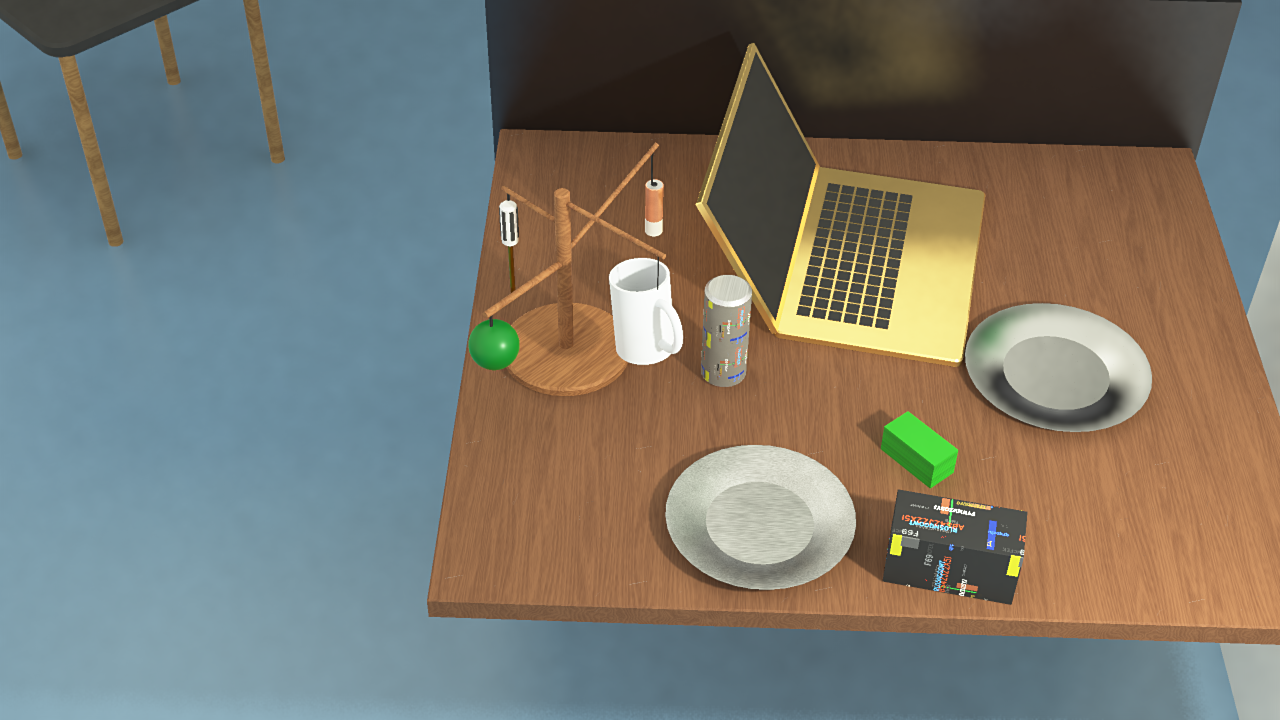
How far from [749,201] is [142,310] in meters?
1.529

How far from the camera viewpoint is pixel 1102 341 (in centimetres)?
202.3

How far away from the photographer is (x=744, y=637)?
2.618 metres

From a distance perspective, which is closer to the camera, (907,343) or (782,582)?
(782,582)

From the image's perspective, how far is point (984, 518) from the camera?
1.734m

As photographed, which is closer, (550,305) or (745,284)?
(745,284)

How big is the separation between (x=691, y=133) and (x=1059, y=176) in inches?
19.59

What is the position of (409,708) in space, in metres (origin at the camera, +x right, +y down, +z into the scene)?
(-0.342, 0.517, 2.519)

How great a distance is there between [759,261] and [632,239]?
0.267m

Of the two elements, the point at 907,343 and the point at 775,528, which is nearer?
the point at 775,528

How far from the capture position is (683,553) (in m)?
1.774

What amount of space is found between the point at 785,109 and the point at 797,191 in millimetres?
112

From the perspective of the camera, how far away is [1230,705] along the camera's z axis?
2536 mm

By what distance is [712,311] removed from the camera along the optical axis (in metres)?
1.897

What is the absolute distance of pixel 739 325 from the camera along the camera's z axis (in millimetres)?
1907

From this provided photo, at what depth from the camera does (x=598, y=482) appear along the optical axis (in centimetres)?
186.7

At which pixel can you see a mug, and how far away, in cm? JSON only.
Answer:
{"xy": [643, 312], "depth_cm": 183.5}

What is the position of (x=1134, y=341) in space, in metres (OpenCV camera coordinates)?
(0.587, -0.022, 2.016)
